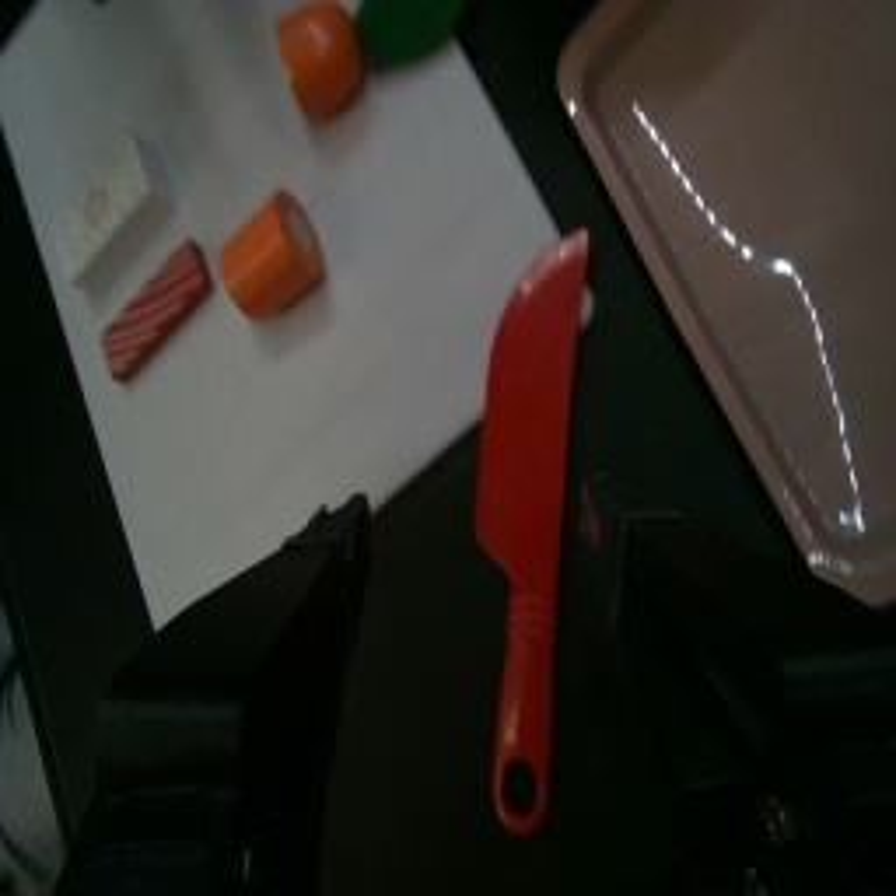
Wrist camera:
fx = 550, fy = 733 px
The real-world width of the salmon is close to 1.1 in.
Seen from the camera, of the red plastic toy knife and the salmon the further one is the salmon.
